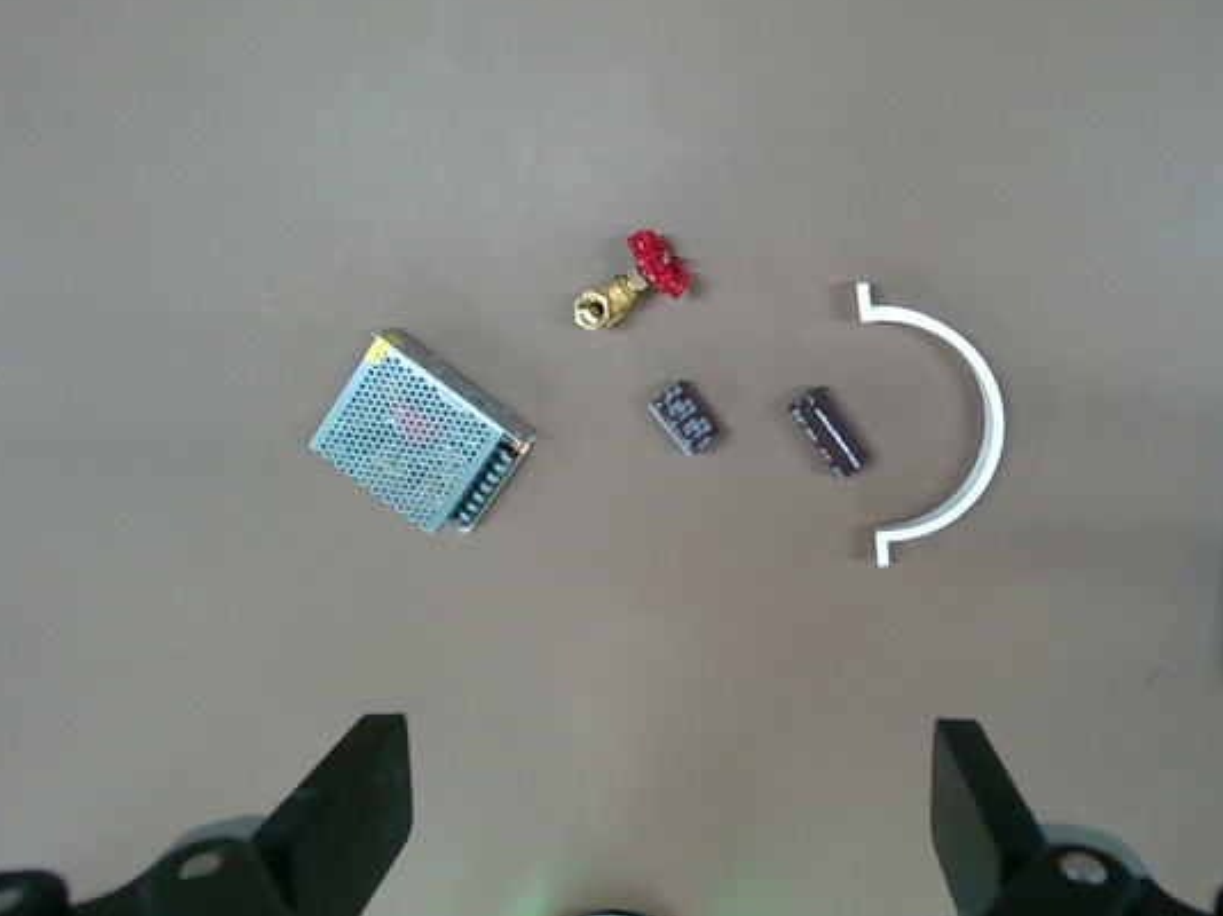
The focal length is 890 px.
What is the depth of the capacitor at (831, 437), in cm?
61.2
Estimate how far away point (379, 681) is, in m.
0.705
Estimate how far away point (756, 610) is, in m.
0.666
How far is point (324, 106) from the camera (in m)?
0.617
